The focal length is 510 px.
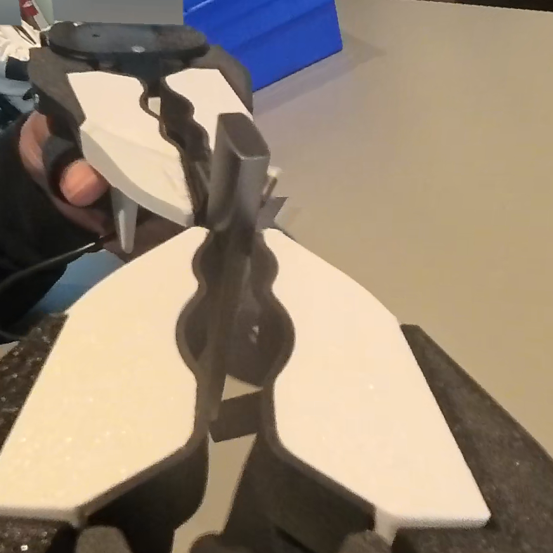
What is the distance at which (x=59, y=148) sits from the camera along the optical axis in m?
0.189

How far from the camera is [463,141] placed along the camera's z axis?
33.1 cm

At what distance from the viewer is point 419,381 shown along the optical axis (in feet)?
0.271

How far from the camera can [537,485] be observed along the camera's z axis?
0.069m

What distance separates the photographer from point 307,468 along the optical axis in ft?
0.224

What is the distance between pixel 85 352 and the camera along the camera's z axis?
82 millimetres

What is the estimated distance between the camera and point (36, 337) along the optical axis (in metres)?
0.085

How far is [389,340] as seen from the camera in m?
0.091

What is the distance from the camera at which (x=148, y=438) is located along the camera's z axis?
0.070 meters
